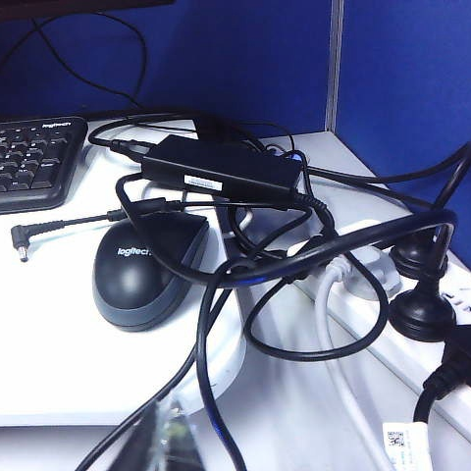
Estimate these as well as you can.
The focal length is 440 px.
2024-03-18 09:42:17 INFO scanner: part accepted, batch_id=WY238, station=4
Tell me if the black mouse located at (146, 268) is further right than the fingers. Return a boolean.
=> False
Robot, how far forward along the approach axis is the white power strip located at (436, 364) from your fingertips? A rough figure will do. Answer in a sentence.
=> Along where the gripper points, the separation between its tips and the white power strip located at (436, 364) is 4 in.
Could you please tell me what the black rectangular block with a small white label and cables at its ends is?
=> A power adapter
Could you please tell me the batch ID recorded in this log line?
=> WY238
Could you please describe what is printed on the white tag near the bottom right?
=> It has a square black-and-white code that looks like a QR code.
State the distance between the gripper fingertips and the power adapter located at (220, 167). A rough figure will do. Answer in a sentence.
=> The straight-line distance between the gripper tips and the power adapter located at (220, 167) is 11 in.
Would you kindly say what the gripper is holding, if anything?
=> Nothing that can be seen
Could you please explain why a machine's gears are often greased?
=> Grease reduces friction and wear between the gear teeth as they turn.
